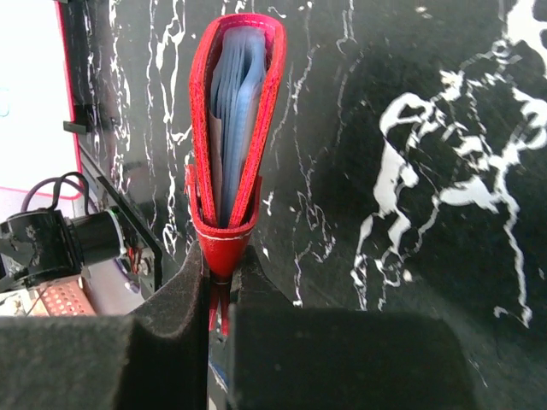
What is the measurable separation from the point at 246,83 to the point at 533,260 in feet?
0.351

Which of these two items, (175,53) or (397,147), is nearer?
(397,147)

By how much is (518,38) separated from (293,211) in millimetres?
124

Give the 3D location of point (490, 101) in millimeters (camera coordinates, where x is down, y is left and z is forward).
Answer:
(-33, -69, 123)

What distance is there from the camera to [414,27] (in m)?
0.136

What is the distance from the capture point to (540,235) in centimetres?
12.1

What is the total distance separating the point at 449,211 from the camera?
141mm

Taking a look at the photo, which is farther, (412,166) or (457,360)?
(412,166)

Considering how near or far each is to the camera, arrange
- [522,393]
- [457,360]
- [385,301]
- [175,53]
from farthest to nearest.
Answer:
[175,53] → [385,301] → [522,393] → [457,360]

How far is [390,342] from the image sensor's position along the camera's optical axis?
3.2cm

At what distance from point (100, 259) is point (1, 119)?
23.4 cm

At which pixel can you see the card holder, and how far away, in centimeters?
[234,128], 10.6 centimeters

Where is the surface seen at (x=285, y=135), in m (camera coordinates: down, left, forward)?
(-0.037, -0.006, 0.200)

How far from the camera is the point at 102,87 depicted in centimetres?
41.1

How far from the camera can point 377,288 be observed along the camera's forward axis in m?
0.175

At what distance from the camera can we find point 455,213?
0.460ft

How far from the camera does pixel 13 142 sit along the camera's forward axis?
1.563ft

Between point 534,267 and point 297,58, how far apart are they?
12.9cm
